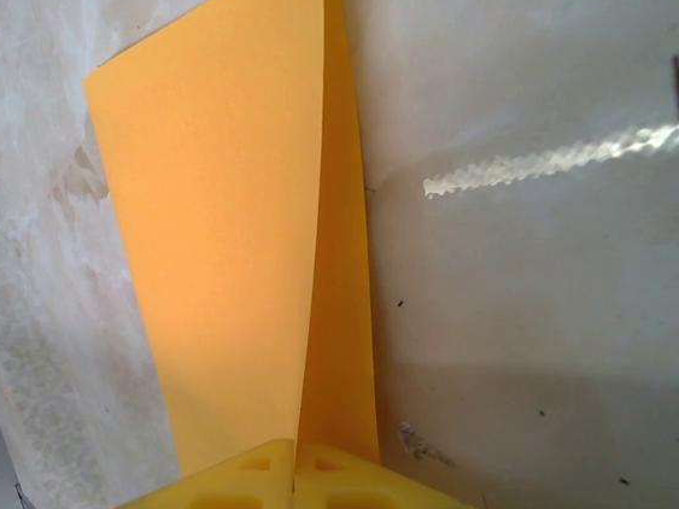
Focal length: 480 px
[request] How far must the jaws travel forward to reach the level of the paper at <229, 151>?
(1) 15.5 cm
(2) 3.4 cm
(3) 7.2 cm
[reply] (2) 3.4 cm
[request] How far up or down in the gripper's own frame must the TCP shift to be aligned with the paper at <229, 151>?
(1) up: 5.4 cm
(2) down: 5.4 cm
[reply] (1) up: 5.4 cm
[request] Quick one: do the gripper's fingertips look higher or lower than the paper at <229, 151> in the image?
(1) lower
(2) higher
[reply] (1) lower
